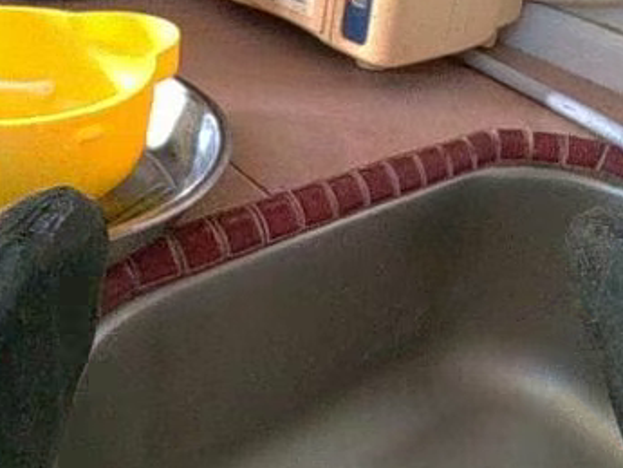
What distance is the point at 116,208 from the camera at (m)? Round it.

0.25 metres, roughly.

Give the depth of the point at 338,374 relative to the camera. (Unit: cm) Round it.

38 centimetres from the camera.

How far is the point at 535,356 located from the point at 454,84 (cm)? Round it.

Just about 16 centimetres.

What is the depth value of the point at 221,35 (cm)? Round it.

I'd estimate 44 centimetres.

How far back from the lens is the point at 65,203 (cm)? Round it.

It's 9 centimetres away.

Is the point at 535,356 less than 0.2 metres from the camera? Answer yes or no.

No

